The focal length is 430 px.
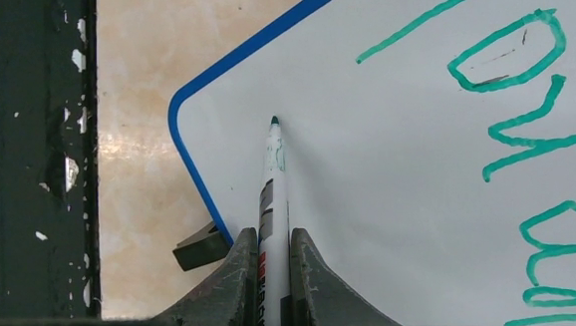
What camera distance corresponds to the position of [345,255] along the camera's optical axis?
18.7 centimetres

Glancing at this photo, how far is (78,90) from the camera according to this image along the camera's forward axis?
231 mm

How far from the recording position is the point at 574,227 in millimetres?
135

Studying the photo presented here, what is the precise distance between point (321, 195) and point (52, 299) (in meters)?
0.158

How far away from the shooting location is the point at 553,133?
0.130 m

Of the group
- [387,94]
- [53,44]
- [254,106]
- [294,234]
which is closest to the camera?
[294,234]

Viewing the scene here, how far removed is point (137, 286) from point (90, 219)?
0.045m

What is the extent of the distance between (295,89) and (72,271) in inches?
6.21

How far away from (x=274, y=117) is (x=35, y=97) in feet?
0.444

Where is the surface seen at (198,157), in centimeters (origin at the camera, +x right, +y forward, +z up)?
(-4.4, 21.5, 0.3)

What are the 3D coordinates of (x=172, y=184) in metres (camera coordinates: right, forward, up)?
(-0.065, 0.242, -0.012)

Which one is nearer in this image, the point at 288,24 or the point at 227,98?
the point at 288,24

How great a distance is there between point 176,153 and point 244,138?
0.210ft

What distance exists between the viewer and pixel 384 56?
15.1 cm

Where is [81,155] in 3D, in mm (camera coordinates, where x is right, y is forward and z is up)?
(-111, 231, 4)

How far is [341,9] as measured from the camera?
0.503ft

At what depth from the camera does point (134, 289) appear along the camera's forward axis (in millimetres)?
237

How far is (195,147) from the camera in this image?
21.4 cm

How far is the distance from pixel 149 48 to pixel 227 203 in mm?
99

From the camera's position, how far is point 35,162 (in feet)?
0.741

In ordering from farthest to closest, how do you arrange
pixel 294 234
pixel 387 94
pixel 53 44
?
pixel 53 44, pixel 387 94, pixel 294 234

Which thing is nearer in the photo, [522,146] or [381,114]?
[522,146]

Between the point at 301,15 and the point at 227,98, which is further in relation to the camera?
the point at 227,98
